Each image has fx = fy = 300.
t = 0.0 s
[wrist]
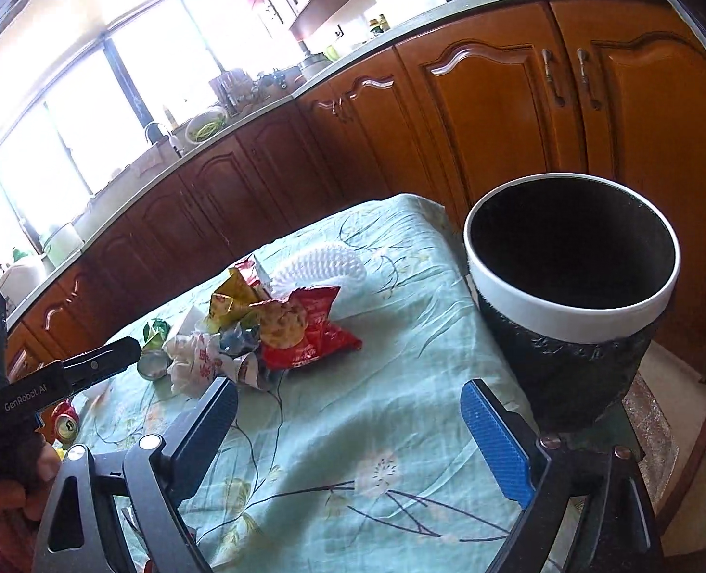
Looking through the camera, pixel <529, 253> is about 28.9 cm away.
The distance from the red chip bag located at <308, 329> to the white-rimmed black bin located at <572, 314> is 18.8 cm.
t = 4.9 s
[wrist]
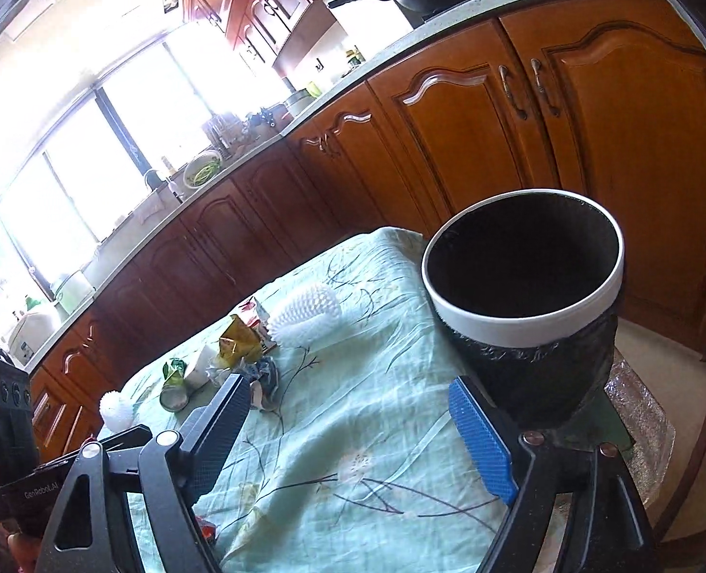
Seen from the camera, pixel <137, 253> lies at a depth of 126.7 cm.
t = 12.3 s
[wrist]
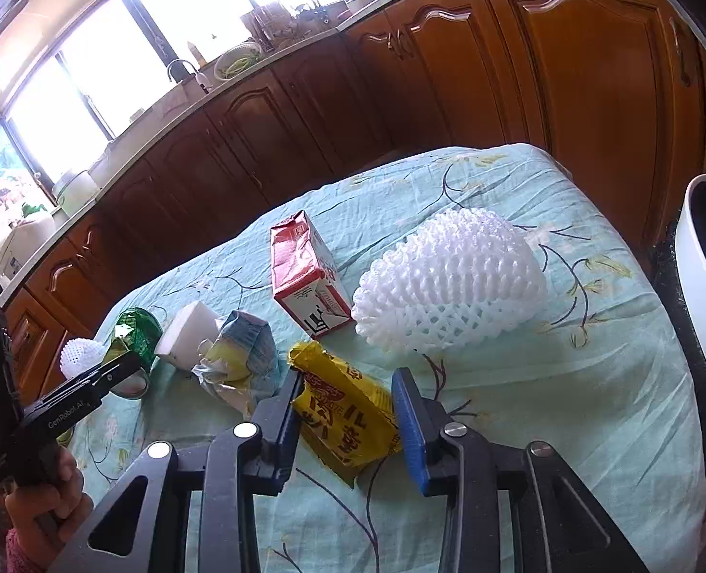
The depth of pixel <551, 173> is 18.5 cm.
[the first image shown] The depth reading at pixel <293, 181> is 150.6 cm.
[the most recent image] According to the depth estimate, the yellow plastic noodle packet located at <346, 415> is 10.7 cm from the camera.
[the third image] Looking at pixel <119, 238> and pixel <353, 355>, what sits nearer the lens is pixel <353, 355>.
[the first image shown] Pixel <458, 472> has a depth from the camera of 12.8 cm.
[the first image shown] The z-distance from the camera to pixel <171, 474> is 5.8 cm.
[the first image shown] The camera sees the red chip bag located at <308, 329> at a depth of 22.9 cm.
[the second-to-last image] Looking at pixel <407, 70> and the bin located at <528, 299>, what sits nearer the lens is the bin located at <528, 299>.
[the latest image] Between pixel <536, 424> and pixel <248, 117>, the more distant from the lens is pixel <248, 117>.
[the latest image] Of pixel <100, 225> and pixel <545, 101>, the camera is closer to pixel <545, 101>.
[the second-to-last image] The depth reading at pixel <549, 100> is 35.8 cm.
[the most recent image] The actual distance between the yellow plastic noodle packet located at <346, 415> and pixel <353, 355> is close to 5.9 cm.
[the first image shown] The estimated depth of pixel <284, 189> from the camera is 150.3 cm.
